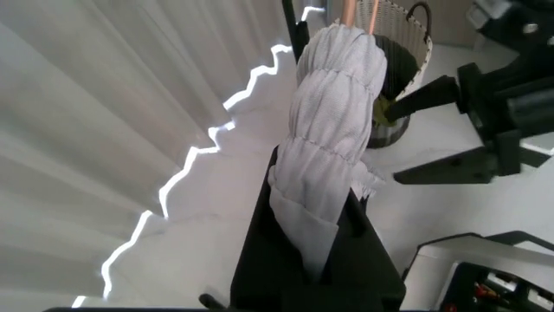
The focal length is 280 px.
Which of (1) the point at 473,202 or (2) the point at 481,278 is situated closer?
(2) the point at 481,278

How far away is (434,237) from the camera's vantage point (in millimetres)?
1039

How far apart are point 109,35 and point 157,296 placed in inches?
39.92

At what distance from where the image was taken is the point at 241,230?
121.6 centimetres

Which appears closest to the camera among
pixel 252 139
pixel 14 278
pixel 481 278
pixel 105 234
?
pixel 481 278

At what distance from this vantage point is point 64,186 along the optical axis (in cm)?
99.8

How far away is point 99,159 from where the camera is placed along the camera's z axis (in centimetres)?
107.2

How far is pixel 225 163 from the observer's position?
142.1cm

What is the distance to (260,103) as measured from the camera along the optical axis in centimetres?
156.1

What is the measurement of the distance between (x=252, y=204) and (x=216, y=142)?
42.5cm

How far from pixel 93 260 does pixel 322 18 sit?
5.849 ft

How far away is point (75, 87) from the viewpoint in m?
0.91

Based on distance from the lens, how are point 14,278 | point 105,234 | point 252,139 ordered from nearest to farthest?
point 14,278
point 105,234
point 252,139

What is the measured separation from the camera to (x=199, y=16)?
1165mm

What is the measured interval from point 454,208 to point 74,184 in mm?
1420

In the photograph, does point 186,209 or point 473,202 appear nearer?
point 473,202

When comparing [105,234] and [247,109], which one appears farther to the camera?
[247,109]

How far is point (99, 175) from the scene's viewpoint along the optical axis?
108.0cm

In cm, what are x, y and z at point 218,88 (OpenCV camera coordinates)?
(-28.2, -34.0, 142.2)

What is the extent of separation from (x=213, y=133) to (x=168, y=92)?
37.3 cm

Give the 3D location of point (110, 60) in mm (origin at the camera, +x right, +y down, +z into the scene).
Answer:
(-558, -327, 954)

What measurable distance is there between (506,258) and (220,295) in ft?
3.11

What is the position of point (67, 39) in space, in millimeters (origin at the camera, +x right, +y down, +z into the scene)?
(-616, -348, 832)
